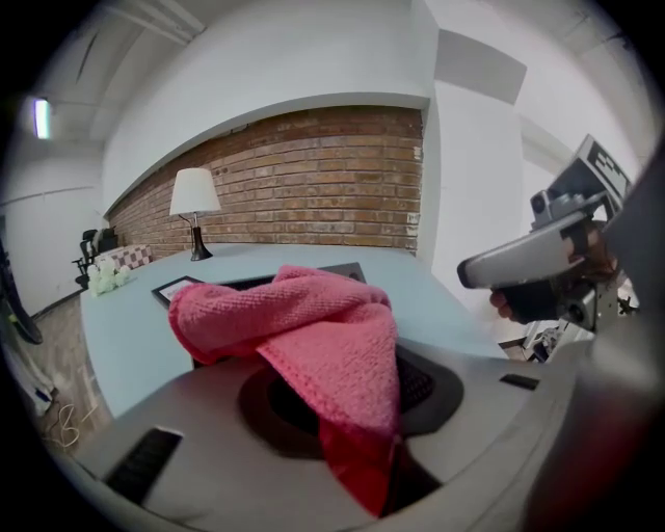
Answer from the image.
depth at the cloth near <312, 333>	3.0 in
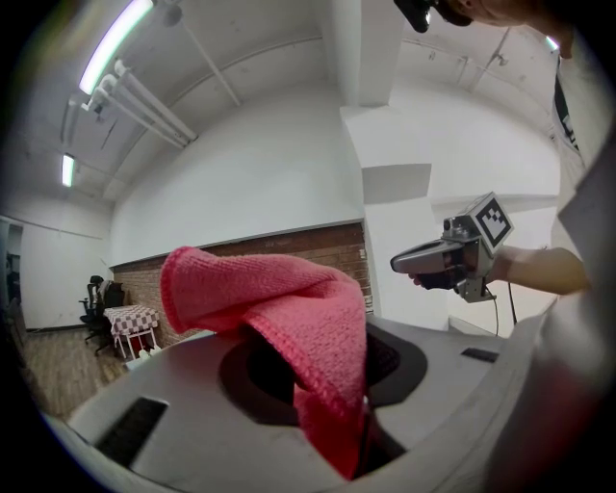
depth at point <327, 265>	36.8 in
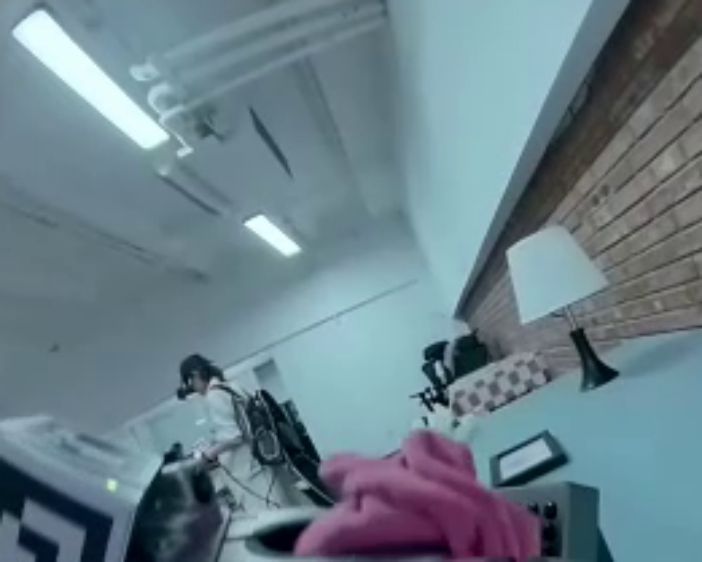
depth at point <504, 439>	27.8 in
